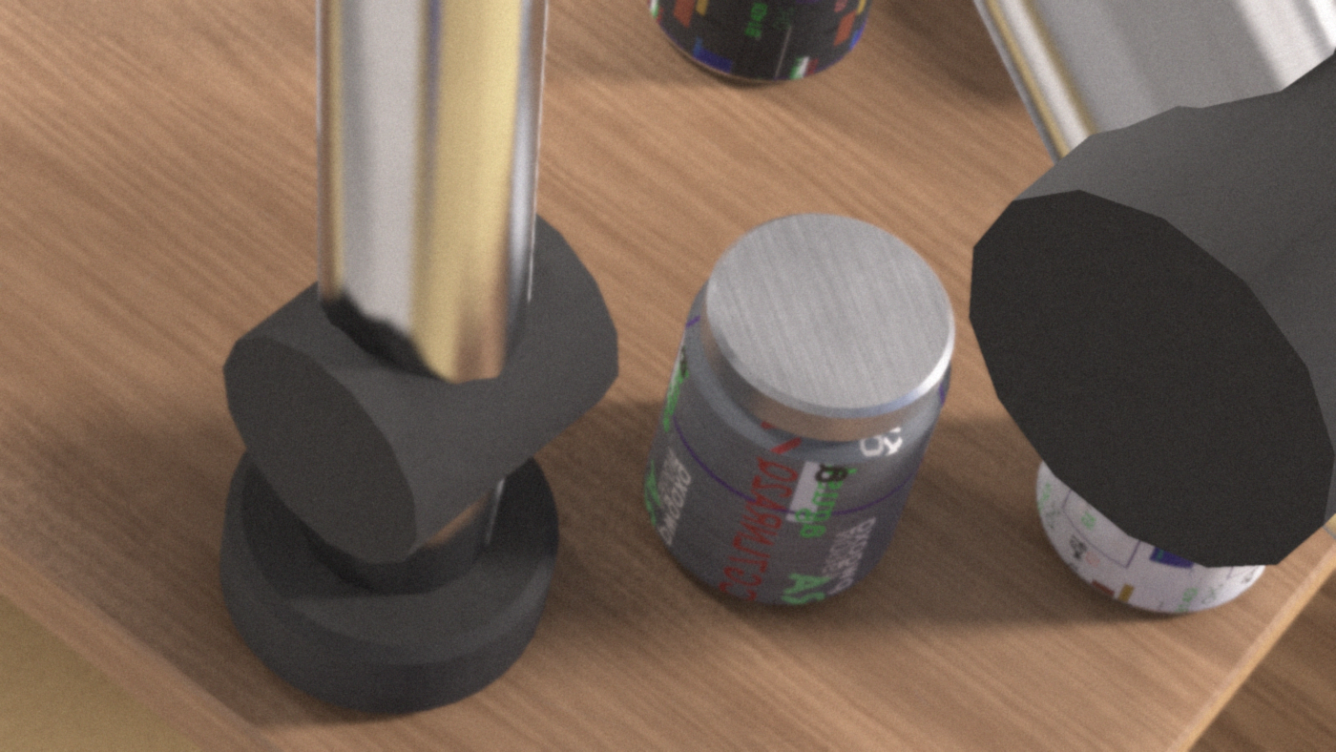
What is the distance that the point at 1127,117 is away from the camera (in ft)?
1.98

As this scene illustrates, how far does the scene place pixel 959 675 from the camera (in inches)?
43.71

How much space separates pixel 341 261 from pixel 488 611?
5.60 inches

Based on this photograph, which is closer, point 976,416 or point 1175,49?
point 1175,49

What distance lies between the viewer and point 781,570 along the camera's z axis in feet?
3.58

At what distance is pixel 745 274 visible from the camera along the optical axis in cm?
105.5

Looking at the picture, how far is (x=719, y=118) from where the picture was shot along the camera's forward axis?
3.992 feet

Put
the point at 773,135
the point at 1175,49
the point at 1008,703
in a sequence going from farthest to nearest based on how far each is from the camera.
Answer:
the point at 773,135
the point at 1008,703
the point at 1175,49

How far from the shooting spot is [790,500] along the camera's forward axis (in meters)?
1.06

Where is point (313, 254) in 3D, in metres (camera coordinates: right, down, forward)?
(-0.108, -0.037, 1.160)

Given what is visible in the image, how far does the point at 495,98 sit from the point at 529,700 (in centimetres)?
23.8

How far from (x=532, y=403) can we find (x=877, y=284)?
0.12 m

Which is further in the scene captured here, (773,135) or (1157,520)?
(773,135)

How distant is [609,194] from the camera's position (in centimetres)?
119.2

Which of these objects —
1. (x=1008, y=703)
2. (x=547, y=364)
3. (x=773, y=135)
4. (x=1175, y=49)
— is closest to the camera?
(x=1175, y=49)

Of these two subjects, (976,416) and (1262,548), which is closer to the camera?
(1262,548)

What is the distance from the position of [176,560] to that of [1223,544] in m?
0.53

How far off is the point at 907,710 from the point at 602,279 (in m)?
0.17

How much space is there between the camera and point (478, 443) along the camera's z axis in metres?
0.98

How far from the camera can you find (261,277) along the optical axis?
115.1 cm

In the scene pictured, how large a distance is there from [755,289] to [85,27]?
10.46 inches

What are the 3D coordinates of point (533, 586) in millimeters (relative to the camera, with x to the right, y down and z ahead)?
(-37, 59, 1064)

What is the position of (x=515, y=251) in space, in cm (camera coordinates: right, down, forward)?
(-3.8, -3.1, 95.5)
